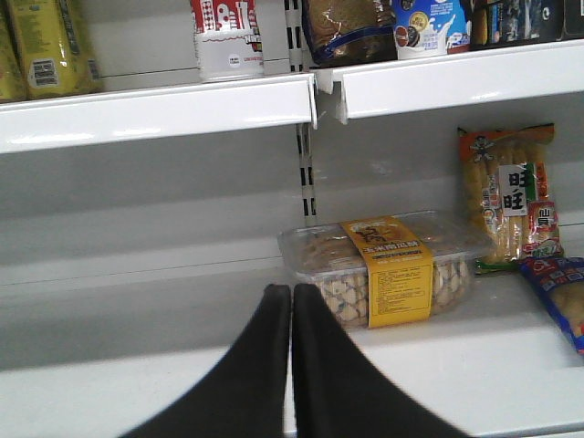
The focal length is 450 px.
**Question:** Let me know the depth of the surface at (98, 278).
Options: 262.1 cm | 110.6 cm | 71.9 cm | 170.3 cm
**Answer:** 71.9 cm

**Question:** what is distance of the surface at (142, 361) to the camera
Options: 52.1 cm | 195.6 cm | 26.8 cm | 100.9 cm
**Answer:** 52.1 cm

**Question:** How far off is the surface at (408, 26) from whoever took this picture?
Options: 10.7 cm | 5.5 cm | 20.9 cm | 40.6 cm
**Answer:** 40.6 cm

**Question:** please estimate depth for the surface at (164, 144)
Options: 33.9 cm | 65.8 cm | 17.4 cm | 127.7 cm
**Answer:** 65.8 cm

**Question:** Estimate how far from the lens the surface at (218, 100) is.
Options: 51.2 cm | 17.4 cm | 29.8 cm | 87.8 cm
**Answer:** 29.8 cm

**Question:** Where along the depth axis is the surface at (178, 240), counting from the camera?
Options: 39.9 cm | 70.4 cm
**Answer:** 70.4 cm

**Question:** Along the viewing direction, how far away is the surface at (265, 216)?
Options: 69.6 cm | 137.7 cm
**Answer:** 69.6 cm

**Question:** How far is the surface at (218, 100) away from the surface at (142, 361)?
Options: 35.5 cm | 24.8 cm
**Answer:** 35.5 cm

